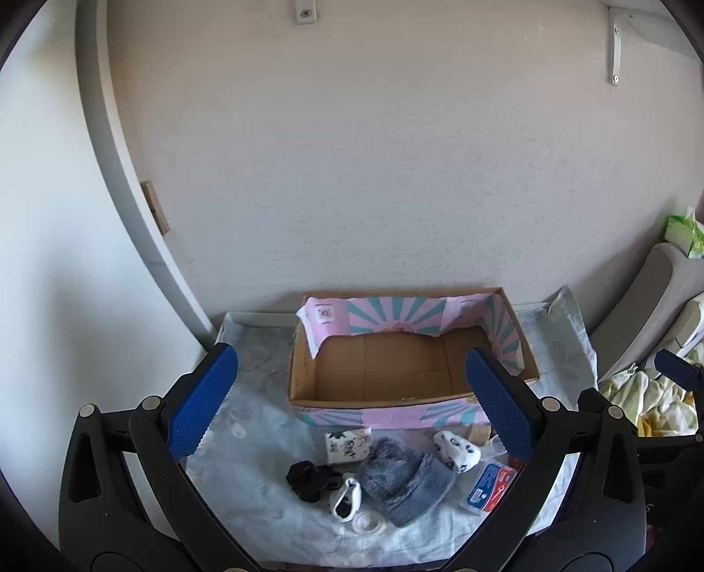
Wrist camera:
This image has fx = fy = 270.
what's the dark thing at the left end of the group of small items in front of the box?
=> a bunched-up black fabric item, like a scrunchie
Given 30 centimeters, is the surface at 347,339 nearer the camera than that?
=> No.
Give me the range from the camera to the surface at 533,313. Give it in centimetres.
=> 46.0 centimeters.
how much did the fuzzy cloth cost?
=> there's no way to tell what it cost from the photo.
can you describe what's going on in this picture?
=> a two-armed gripper is reaching over a surface covered with a pale patterned cloth, set against a plain wall. an open, empty cardboard box with pink and teal stripes sits there, with a few small fabric items and a plastic case in front of it. off to the right there's part of a grey seat or couch with some crumpled fabric.
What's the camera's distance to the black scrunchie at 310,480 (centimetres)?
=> 26.8 centimeters.
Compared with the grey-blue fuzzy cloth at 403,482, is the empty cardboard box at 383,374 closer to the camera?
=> No.
